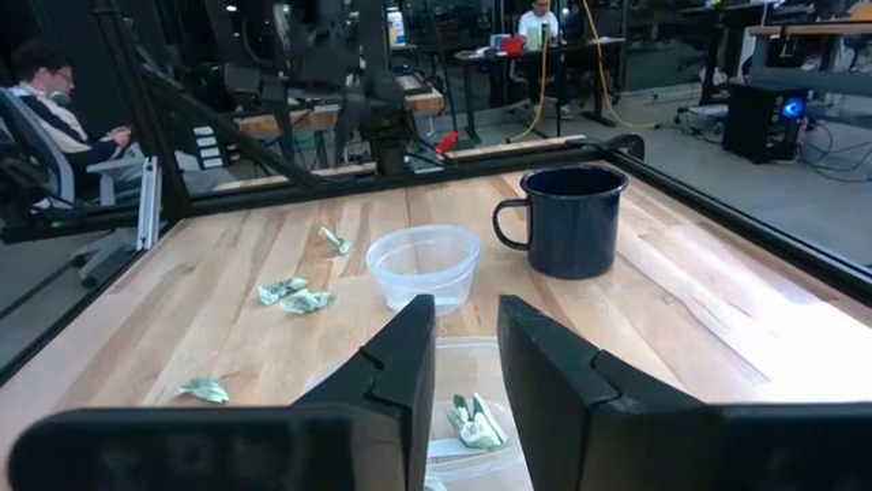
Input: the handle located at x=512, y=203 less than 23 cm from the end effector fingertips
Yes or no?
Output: No
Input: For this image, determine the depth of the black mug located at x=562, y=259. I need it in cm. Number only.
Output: 43.2
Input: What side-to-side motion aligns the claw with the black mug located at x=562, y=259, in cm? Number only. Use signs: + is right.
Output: +11.3
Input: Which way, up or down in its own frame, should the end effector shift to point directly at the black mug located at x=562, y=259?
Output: down
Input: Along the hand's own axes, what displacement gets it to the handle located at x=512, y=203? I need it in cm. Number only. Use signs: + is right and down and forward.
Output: (+6.9, +6.4, +34.6)
